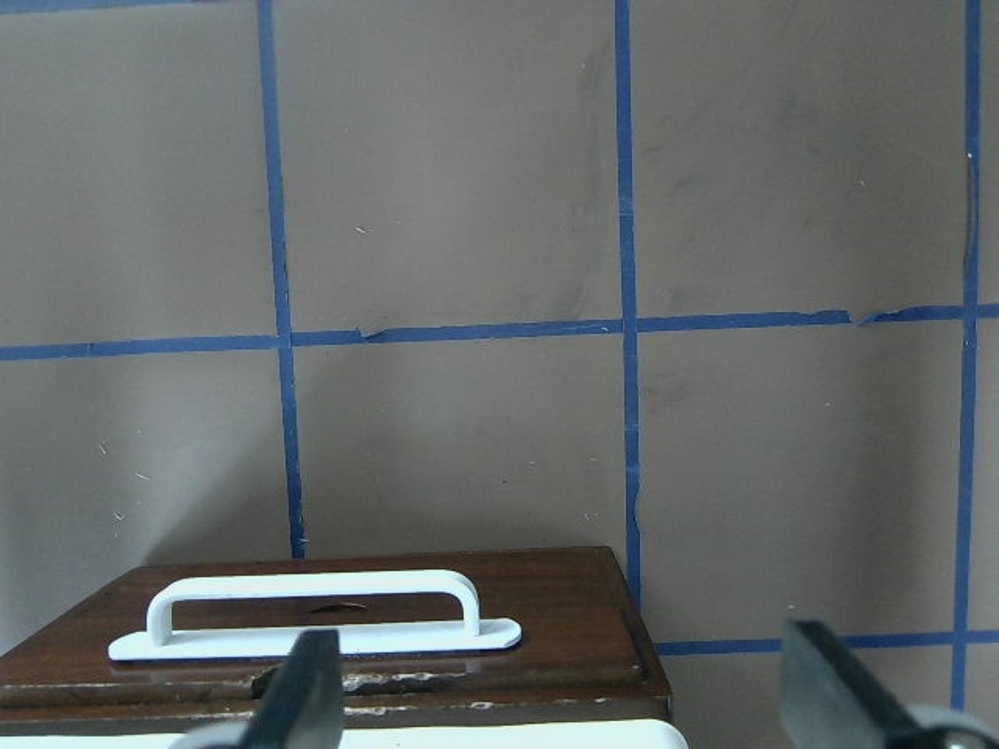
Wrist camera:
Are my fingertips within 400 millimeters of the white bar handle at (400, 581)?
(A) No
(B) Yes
(B)
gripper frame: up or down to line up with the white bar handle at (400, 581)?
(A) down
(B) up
(A)
